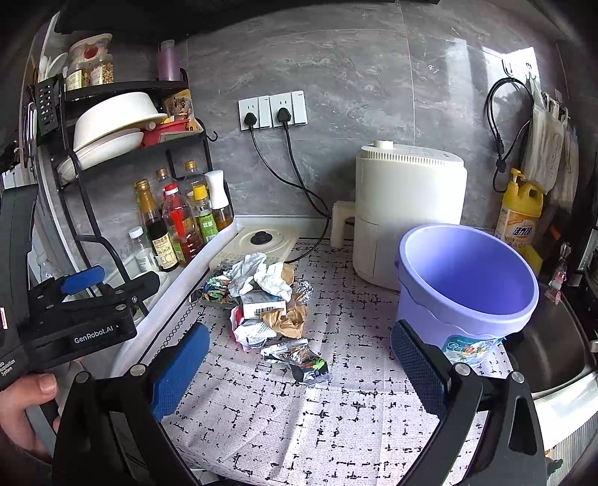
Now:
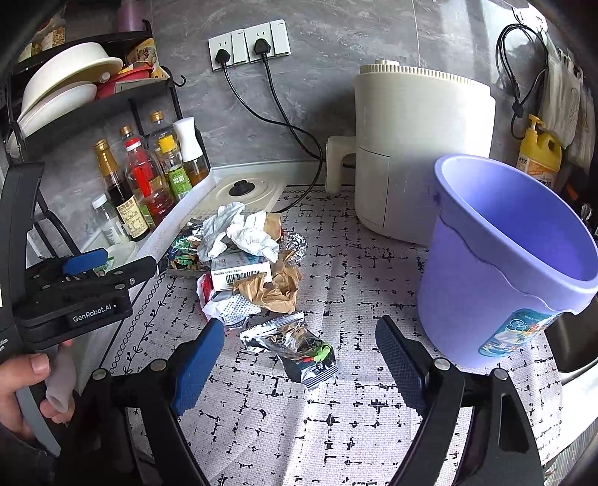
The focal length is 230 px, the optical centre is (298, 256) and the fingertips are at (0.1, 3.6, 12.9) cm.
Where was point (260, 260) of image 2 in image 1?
[278, 299]
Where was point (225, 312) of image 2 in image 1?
[250, 334]
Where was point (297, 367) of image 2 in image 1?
[301, 371]
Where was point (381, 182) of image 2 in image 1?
[371, 244]
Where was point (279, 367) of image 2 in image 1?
[287, 375]
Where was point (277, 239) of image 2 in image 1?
[291, 284]
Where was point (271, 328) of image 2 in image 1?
[283, 348]
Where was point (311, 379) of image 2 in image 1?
[310, 380]
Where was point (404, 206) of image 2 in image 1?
[390, 262]
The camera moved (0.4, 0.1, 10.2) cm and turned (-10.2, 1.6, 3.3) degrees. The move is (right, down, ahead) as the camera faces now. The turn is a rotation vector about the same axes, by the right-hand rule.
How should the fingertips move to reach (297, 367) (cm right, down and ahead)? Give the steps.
Same point in image 1: (301, 371)
Lens distortion: too large to triangulate
Depth by eye: about 17.1 cm
Right of the camera: about -0.1 cm
Down from the camera: about 9.0 cm
From the fingertips = (right, down, depth) - fingertips = (-0.1, 9.0, 17.1) - (0.1, 3.6, 12.9) = (-0.2, 5.4, 4.2) cm
Between the fingers? no
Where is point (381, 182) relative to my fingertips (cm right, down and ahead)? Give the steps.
Same point in image 1: (371, 244)
Lens distortion: too large to triangulate
Depth by eye: about 28.3 cm
Right of the camera: about 11.1 cm
Down from the camera: about -9.9 cm
From the fingertips = (right, down, depth) - fingertips = (11.1, -9.9, 28.3) - (0.1, 3.6, 12.9) = (11.0, -13.5, 15.4) cm
Between the fingers? no
